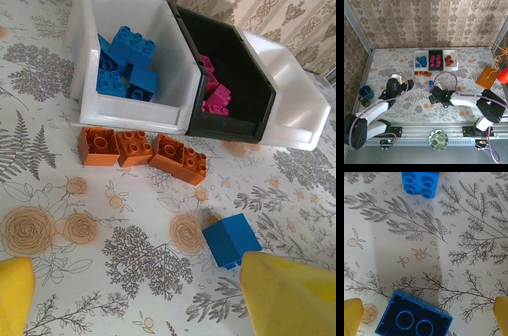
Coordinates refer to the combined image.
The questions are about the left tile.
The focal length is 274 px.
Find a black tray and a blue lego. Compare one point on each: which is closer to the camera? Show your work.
Black tray: pixel (227, 126), depth ≈ 32.9 cm
Blue lego: pixel (231, 240), depth ≈ 24.7 cm
Depths: 24.7 < 32.9
Answer: blue lego
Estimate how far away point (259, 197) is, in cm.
34.2
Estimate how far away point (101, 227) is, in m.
0.234
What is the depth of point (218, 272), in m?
0.258
